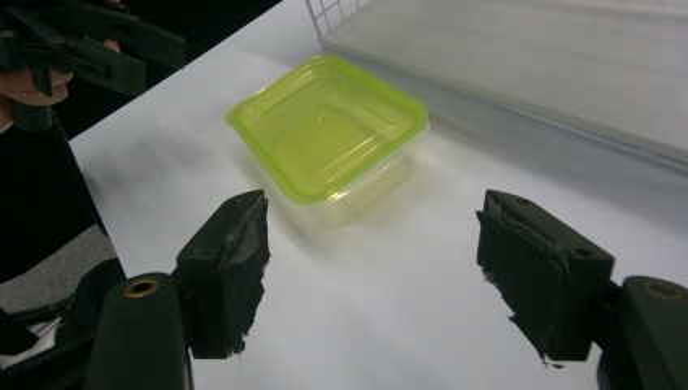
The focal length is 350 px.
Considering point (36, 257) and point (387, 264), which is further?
point (36, 257)

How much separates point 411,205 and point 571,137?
122mm

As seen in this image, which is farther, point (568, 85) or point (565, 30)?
point (565, 30)

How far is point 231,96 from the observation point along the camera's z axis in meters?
0.420

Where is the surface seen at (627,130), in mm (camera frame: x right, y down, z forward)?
(180, -40, 222)

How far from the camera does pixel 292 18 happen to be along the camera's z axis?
1.649ft

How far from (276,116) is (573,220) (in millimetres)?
240

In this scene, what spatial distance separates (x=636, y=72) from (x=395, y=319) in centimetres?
24.2

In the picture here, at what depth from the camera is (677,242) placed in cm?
18.8

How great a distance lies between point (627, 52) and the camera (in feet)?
0.859

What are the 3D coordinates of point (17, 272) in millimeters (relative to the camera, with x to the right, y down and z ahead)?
(-1059, 252, 1138)

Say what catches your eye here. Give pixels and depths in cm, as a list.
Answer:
- container (328,125): 33.0 cm

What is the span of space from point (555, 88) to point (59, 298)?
55.87 inches

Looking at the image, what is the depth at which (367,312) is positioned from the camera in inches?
8.43

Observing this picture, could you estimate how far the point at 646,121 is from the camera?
0.725 ft

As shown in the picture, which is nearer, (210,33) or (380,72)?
(380,72)

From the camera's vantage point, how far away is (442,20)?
364 mm

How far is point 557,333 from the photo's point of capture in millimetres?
72
